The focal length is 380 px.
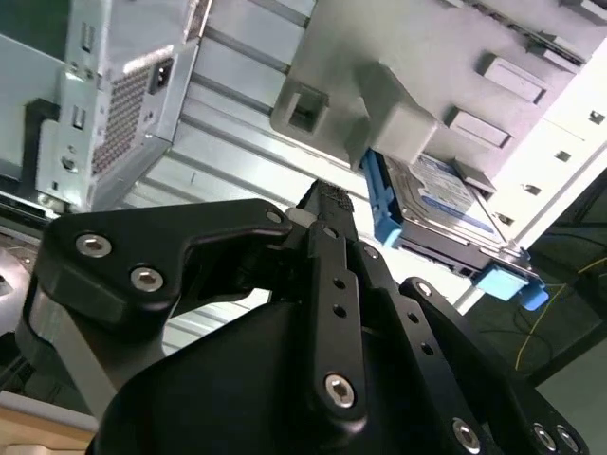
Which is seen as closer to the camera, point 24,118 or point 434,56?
point 24,118

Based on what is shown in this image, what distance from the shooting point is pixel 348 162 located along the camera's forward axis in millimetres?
362

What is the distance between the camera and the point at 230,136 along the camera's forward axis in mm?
356

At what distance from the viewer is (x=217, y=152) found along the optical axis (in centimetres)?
36.4

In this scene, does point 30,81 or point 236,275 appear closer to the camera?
point 236,275

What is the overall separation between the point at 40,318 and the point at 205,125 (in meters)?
0.298

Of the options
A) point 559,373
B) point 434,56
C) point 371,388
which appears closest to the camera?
point 371,388

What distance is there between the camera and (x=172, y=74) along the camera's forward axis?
0.309m

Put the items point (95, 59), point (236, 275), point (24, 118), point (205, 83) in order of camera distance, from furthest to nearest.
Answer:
point (205, 83) → point (24, 118) → point (95, 59) → point (236, 275)

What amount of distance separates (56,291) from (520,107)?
363 mm

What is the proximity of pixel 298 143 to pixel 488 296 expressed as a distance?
1433mm

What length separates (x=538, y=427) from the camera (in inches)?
3.30

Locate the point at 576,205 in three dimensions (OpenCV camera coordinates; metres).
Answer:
(0.904, -0.064, 1.225)

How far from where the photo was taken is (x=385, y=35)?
29.9 centimetres

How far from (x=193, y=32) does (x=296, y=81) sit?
91 mm

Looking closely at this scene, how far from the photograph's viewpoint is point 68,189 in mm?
197

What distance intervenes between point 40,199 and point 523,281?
28.5cm

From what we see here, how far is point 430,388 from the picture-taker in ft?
0.246

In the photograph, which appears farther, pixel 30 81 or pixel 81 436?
pixel 81 436

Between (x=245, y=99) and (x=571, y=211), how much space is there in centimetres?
131.4

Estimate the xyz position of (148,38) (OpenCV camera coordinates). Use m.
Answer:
(-0.082, -0.099, 0.198)

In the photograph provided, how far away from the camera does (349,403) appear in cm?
6.5

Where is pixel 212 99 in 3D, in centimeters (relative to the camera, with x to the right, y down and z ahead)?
(-8.0, -11.3, 33.7)
